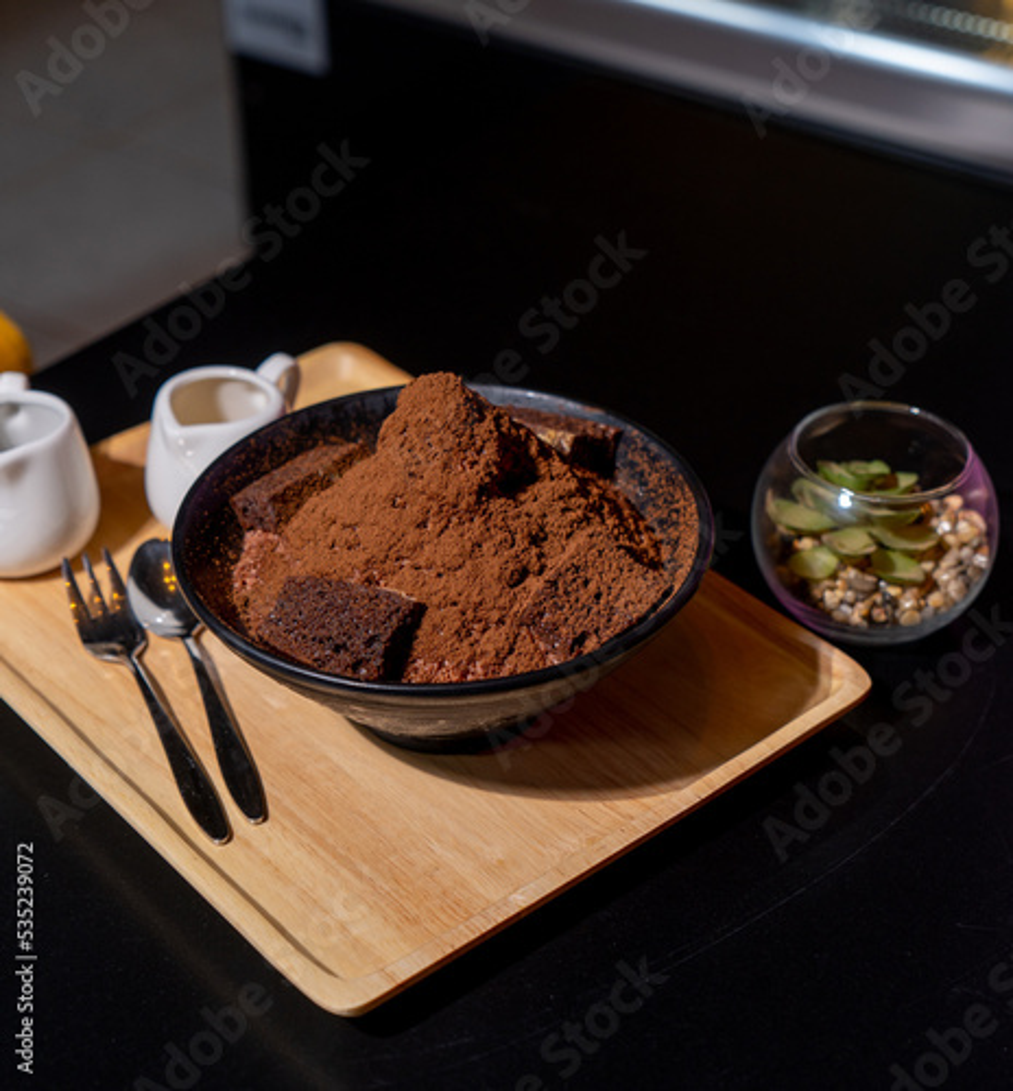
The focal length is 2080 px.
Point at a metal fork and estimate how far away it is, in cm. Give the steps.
Location: (125, 649)
Edge pixels: (66, 559), (225, 841)
Span in the image = sqrt((225 - 66)**2 + (841 - 559)**2) = 324 px
True span ~ 11.9 cm
Distance from the camera = focal length * true span / span in the image = 2080 * 11.9 / 324 = 76.4 cm
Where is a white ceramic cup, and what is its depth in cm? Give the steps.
Location: (210, 422)
Edge pixels: (145, 483), (287, 354)
Span in the image = sqrt((287 - 145)**2 + (483 - 354)**2) = 192 px
True span ~ 7.5 cm
Distance from the camera = focal length * true span / span in the image = 2080 * 7.5 / 192 = 81.2 cm
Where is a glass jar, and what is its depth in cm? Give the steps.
Location: (874, 522)
Edge pixels: (771, 457), (979, 592)
Span in the image = sqrt((979 - 771)**2 + (592 - 457)**2) = 248 px
True span ~ 9.3 cm
Distance from the camera = focal length * true span / span in the image = 2080 * 9.3 / 248 = 78.0 cm
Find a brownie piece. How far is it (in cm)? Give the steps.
Location: (343, 627)
Edge pixels: (267, 616), (411, 638)
Span in the image = sqrt((411 - 267)**2 + (638 - 616)**2) = 146 px
True span ~ 4.8 cm
Distance from the camera = focal length * true span / span in the image = 2080 * 4.8 / 146 = 68.4 cm
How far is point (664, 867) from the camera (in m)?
0.709
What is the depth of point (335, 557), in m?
0.713
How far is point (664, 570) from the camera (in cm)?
72.3
